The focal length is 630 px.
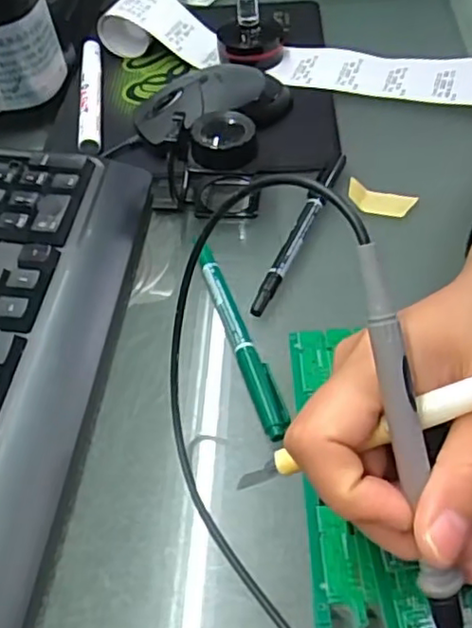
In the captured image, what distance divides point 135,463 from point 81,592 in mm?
57

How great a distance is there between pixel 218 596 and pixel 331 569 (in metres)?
0.05

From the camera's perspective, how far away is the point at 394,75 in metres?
0.47

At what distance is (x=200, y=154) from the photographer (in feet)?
1.19

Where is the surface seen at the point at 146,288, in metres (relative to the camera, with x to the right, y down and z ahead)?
(-0.121, -0.035, 0.862)

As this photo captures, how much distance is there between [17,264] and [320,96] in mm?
261

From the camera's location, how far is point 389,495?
0.19m

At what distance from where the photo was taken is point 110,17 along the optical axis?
19.79 inches

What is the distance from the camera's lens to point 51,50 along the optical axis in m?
0.47

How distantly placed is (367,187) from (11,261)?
21.8cm

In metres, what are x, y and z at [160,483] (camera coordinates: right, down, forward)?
(-0.033, 0.076, 0.287)

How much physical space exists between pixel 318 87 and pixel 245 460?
316 mm

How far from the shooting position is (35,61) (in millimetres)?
453

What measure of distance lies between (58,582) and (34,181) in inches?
9.00

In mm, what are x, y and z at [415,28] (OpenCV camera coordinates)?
(175, -278, 595)

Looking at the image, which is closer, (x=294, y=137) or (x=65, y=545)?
(x=65, y=545)

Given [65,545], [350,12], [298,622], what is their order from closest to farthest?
[298,622], [65,545], [350,12]

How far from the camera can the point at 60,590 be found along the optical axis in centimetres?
26.1

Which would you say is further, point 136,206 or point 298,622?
point 136,206

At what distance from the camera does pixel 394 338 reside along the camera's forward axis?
7.43 inches

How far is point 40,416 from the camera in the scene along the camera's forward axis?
29.4cm

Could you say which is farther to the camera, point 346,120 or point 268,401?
point 346,120

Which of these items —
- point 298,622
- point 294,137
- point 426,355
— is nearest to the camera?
point 426,355
